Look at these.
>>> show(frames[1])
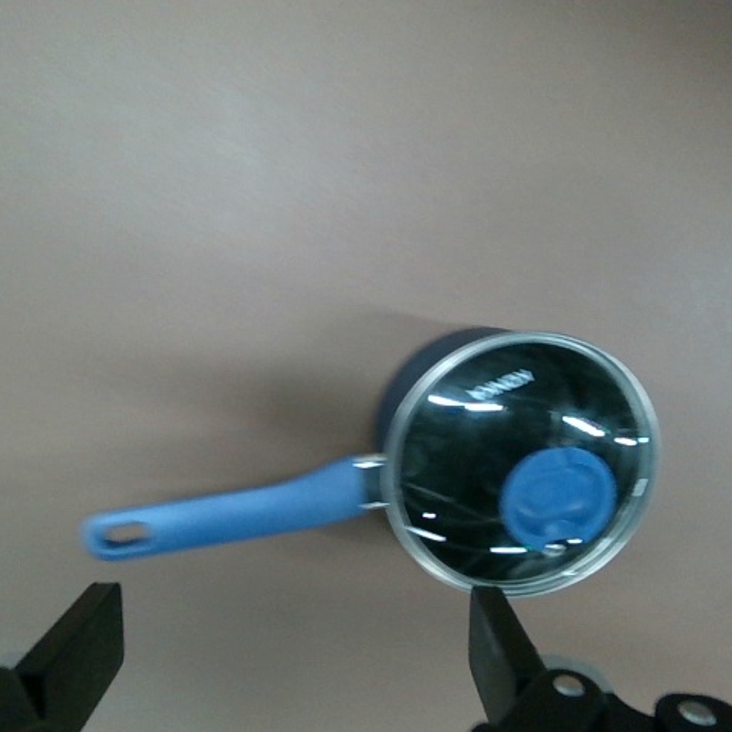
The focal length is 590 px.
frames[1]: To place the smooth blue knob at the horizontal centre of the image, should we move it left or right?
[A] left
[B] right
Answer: A
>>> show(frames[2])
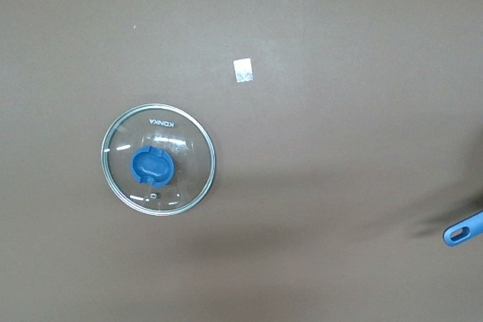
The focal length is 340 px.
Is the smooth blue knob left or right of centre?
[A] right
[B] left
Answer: B
